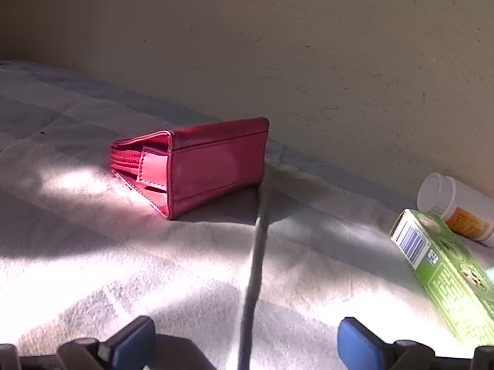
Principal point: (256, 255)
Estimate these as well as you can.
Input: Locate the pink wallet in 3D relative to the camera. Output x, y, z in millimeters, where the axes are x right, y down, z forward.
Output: -30, -40, 226
